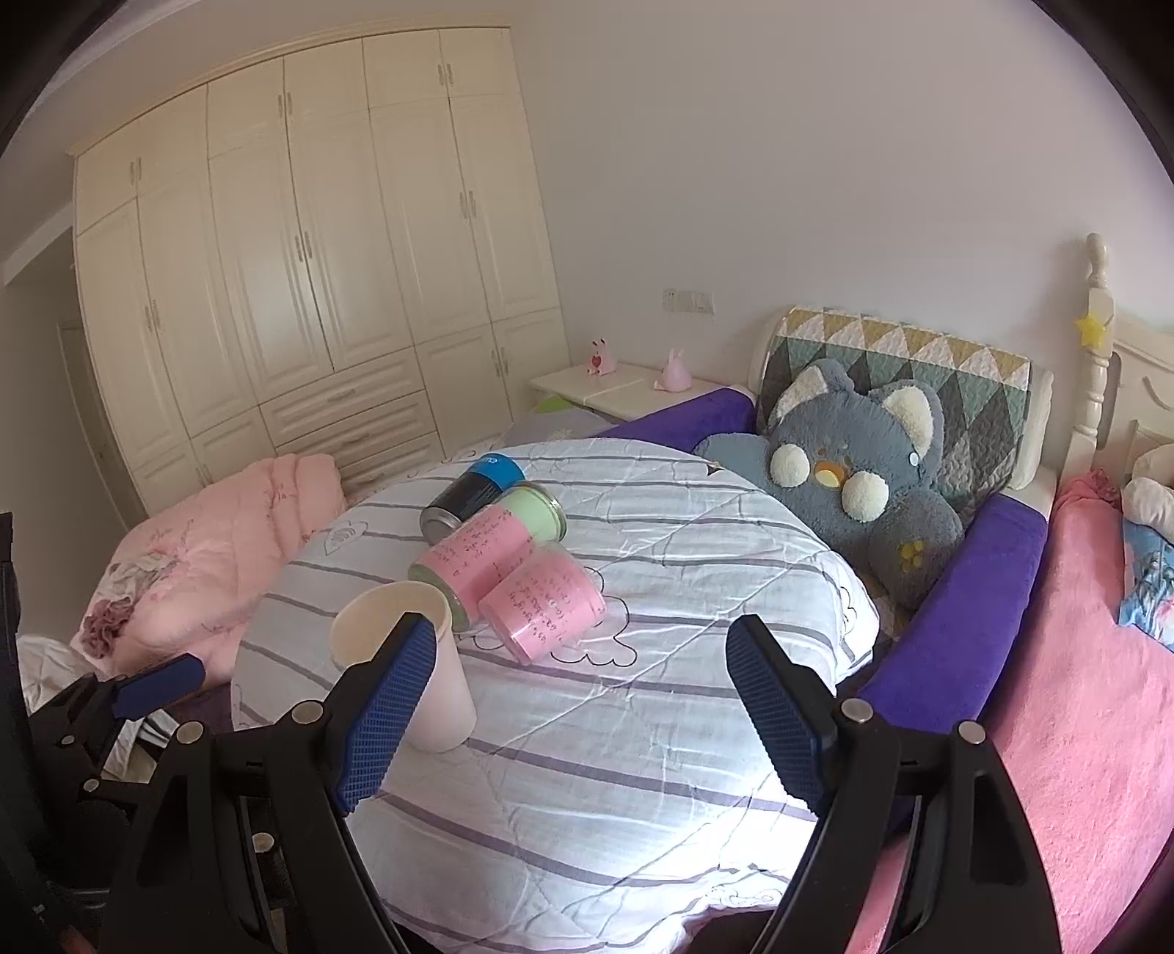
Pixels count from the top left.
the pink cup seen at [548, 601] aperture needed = 0.071 meters
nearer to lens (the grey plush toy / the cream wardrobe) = the grey plush toy
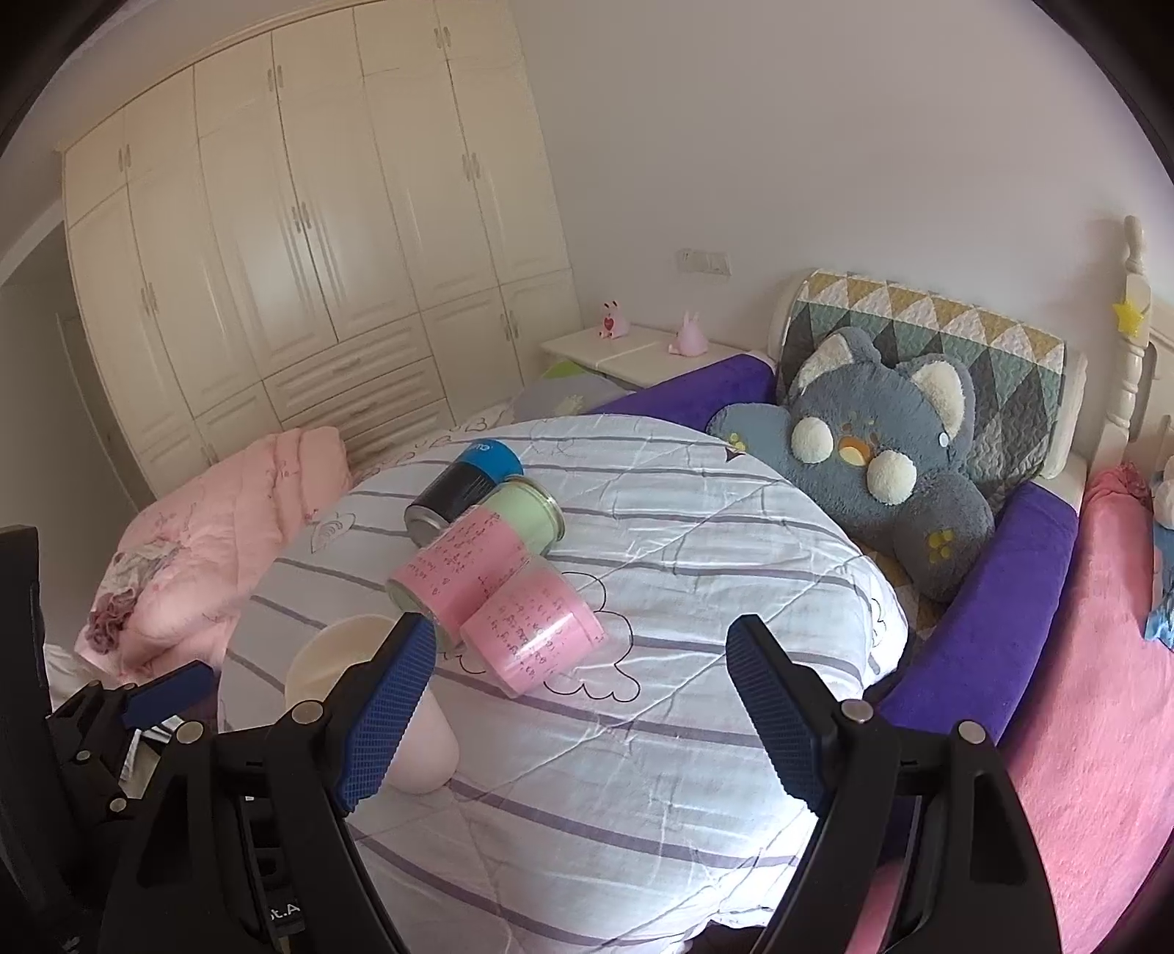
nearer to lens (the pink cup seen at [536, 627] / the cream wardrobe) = the pink cup
